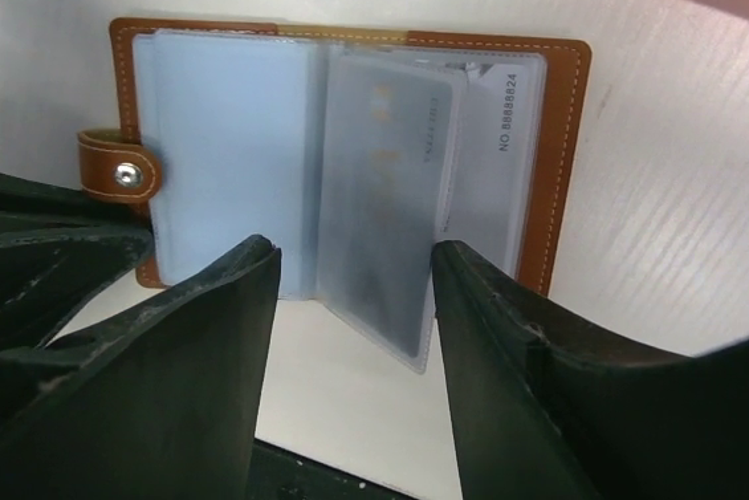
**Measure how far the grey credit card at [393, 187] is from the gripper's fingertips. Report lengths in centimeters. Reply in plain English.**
Distance from the fingertips to the grey credit card at [393, 187]: 2.1cm.

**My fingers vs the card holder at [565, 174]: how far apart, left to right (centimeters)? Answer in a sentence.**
To line the gripper up with the card holder at [565, 174], it needs to move 7.2cm to the right.

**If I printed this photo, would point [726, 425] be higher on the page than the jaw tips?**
No.

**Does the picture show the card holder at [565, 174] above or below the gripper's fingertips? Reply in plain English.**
The card holder at [565, 174] appears above the gripper's fingertips in the picture.

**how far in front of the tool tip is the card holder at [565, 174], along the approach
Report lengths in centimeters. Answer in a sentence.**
Projected onto the approach axis, the distance from the fingertips to the card holder at [565, 174] comes to 3.5cm.

